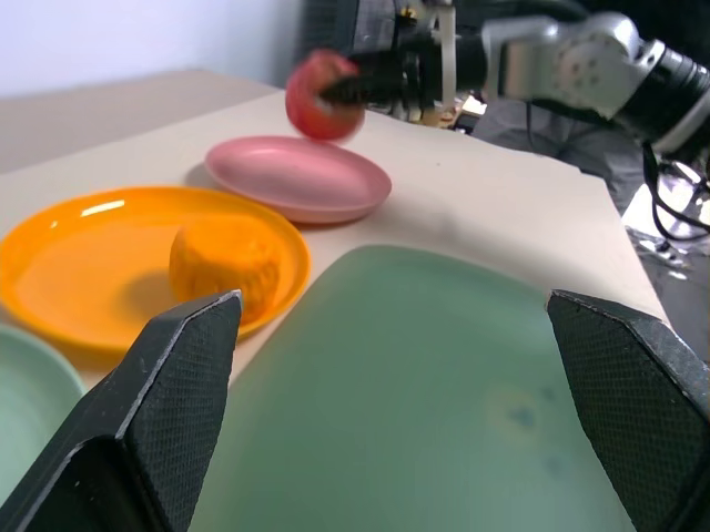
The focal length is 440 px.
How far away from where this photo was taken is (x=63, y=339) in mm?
225

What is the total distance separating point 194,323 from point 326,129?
0.336m

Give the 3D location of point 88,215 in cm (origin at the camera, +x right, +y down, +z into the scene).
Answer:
(-20.2, -3.9, 32.8)

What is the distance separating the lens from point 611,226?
21.52 inches

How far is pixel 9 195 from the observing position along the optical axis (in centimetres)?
36.1

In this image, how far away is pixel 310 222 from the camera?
396 millimetres

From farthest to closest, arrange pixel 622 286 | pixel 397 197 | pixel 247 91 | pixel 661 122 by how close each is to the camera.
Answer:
pixel 247 91, pixel 397 197, pixel 622 286, pixel 661 122

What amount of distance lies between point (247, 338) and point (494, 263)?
0.243m

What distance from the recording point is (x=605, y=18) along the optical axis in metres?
0.326

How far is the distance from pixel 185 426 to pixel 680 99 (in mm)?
396

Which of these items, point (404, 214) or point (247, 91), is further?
point (247, 91)

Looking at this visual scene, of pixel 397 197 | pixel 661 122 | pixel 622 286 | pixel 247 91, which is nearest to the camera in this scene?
pixel 661 122

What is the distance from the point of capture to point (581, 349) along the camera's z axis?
0.086m

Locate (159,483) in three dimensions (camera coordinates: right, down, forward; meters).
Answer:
(-0.028, 0.031, 0.061)

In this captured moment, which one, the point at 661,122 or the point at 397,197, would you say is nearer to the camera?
the point at 661,122

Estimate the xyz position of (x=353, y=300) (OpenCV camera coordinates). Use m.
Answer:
(-0.001, 0.024, 0.318)

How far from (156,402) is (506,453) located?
0.213 metres

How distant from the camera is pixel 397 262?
0.376m

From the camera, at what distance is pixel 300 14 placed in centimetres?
116.5

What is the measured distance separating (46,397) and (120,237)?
15.5 centimetres

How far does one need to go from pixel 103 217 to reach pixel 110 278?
0.072m

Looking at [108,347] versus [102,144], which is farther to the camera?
[102,144]

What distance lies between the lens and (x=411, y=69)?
34.1cm
